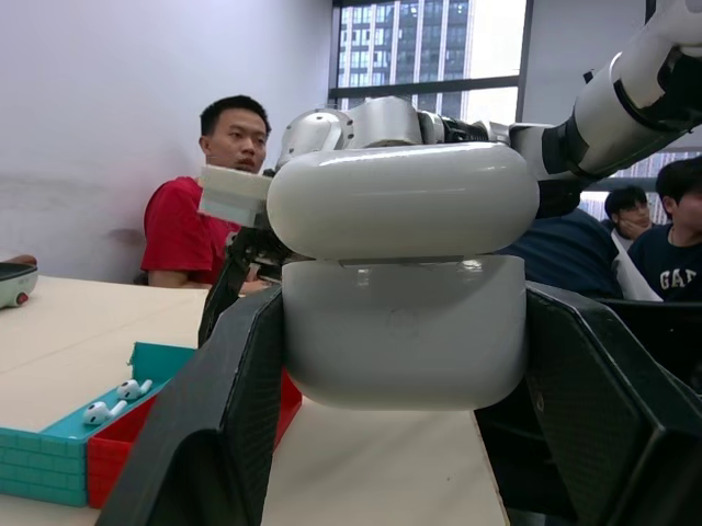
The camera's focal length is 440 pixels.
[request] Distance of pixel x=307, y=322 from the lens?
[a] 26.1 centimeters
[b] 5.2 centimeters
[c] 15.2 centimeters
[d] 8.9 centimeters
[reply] [d] 8.9 centimeters
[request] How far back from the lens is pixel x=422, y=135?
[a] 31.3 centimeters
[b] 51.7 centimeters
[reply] [a] 31.3 centimeters
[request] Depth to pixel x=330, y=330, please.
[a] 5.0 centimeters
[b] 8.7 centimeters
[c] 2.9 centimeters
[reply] [b] 8.7 centimeters
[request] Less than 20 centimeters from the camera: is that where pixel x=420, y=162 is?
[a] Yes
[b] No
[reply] [a] Yes
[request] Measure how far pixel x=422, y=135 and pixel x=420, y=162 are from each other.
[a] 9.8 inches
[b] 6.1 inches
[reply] [a] 9.8 inches
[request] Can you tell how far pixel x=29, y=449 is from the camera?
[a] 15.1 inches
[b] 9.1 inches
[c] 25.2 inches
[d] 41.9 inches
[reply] [b] 9.1 inches
